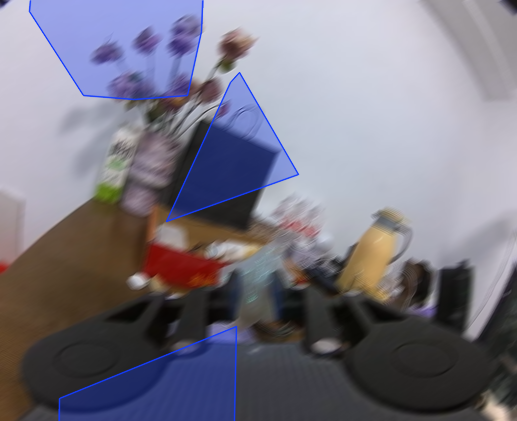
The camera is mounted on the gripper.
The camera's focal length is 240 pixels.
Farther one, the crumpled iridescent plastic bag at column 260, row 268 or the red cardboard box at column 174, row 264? the red cardboard box
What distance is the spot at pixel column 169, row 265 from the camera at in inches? 14.7 inches
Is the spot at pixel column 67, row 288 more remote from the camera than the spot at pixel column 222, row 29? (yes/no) no
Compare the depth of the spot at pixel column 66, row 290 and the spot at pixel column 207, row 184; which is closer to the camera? the spot at pixel column 66, row 290
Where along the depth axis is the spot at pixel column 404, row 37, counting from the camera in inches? 32.5 inches
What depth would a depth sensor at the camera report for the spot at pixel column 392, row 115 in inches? 36.1 inches
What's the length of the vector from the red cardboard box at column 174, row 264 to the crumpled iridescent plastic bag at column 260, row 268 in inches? 10.4 inches
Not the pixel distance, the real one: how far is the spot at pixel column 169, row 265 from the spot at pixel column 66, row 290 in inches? 7.0 inches
